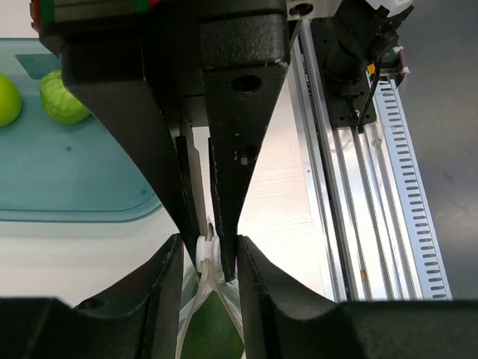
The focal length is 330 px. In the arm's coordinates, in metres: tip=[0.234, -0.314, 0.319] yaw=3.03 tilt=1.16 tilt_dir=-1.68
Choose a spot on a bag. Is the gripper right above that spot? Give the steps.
Bag: pixel (225, 291)
Going straight down, the gripper lands at: (212, 245)
Gap right in the image ≈ 0.007 m
Gap up in the image ≈ -0.020 m
Image right, in the arm's axes = (cos(yaw), sin(yaw)) = (cos(3.03), sin(3.03)) = (-0.994, 0.111)
Image up, in the arm's axes = (-sin(yaw), cos(yaw)) = (-0.111, -0.994)
Move = gap right × image right + gap up × image up = 0.007 × (-0.994, 0.111) + (-0.020) × (-0.111, -0.994) = (-0.005, 0.021) m
Goal = tip + move = (0.234, -0.314) + (-0.005, 0.021) = (0.229, -0.293) m
Length of the move = √((-0.005)² + 0.021²) = 0.022 m
Lined up (within 0.02 m)? 0.022 ≥ 0.02, so no
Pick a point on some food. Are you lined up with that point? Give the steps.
Food: pixel (61, 104)
Going straight down, the gripper lands at: (212, 245)
Gap right in the image ≈ -0.208 m
Gap up in the image ≈ 0.224 m
Image right, in the arm's axes = (cos(yaw), sin(yaw)) = (cos(3.03), sin(3.03)) = (-0.994, 0.111)
Image up, in the arm's axes = (-sin(yaw), cos(yaw)) = (-0.111, -0.994)
Move = gap right × image right + gap up × image up = -0.208 × (-0.994, 0.111) + 0.224 × (-0.111, -0.994) = (0.182, -0.246) m
Goal = tip + move = (0.234, -0.314) + (0.182, -0.246) = (0.416, -0.560) m
Length of the move = √(0.182² + (-0.246)²) = 0.306 m
Lined up (within 0.02 m)? 0.306 ≥ 0.02, so no
